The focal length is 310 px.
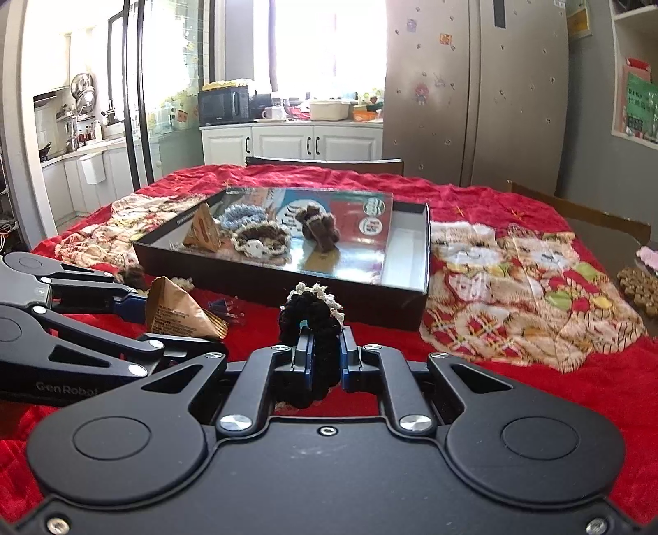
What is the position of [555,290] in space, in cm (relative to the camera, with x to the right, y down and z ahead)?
(26.2, 3.6, 27.9)

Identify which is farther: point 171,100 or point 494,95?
point 171,100

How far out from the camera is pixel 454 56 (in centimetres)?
105.5

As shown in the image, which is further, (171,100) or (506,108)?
(171,100)

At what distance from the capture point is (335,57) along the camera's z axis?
1.907 m

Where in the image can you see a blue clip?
(224, 309)

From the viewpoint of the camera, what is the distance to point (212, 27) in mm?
1833

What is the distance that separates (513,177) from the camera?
1.222 meters

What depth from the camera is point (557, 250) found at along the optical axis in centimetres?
35.8

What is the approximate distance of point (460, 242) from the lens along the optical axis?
0.382 metres

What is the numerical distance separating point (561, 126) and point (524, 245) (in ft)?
3.966

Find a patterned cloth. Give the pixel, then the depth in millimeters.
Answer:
[514, 288], 287 millimeters

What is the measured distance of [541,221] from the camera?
17.40 inches

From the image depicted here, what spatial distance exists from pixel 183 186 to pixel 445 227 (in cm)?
55.9

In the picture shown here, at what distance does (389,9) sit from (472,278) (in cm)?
136.5

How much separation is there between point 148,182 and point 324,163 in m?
1.516

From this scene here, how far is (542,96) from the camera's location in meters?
0.994

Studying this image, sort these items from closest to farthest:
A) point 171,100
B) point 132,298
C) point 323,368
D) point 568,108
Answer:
1. point 323,368
2. point 132,298
3. point 568,108
4. point 171,100

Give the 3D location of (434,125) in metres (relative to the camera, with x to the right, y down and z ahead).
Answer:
(0.489, -0.611, 1.245)
